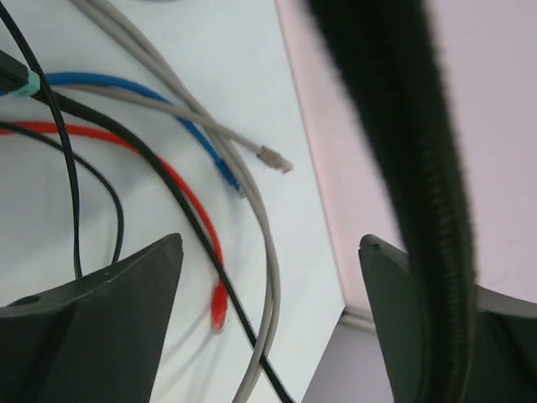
Along the gripper's forward direction, how far do the fingertips have left to the blurred red plug at pixel (219, 313)?
=> about 25 mm
Is the gripper more to the left than the blurred red plug at pixel (219, 313) is?
=> no
